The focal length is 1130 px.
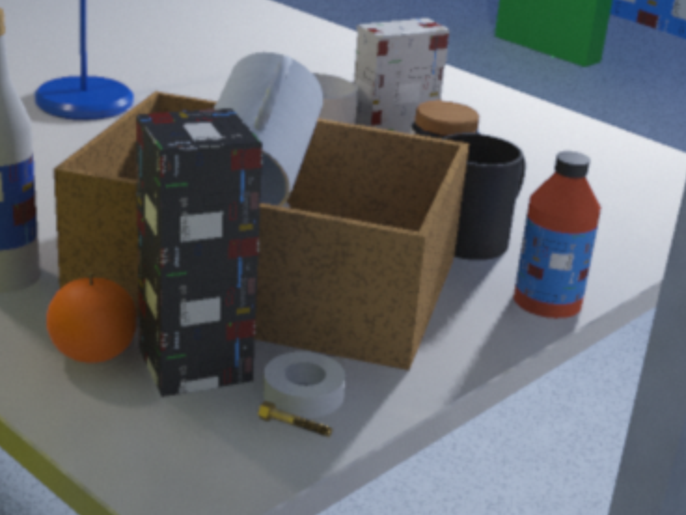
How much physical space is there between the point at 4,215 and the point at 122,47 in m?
0.673

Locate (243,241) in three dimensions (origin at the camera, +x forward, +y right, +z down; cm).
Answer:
(81.3, -7.1, -1.1)

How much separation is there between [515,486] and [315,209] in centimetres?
107.4

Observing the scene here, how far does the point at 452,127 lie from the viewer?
1.111 m

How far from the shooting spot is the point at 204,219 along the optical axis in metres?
0.793

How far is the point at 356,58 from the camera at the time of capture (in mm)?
1181

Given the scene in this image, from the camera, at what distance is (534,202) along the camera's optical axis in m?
0.966

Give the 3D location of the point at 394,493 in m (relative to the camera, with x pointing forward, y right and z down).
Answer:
(1.961, 0.089, 0.409)

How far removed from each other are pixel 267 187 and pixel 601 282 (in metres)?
0.331

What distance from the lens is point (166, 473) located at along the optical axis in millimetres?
773

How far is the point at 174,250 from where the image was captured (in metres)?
0.795

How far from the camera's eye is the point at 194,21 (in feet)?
5.553

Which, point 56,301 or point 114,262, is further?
point 114,262

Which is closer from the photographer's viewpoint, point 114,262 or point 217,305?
point 217,305

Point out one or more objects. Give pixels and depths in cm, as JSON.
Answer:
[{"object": "bottle", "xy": [558, 239], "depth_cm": 95.7}, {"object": "bolt", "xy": [289, 418], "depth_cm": 82.1}, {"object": "mug", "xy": [487, 194], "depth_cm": 104.9}]

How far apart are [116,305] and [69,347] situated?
0.152 feet

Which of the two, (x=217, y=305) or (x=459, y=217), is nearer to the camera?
(x=217, y=305)

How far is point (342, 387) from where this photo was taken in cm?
84.7
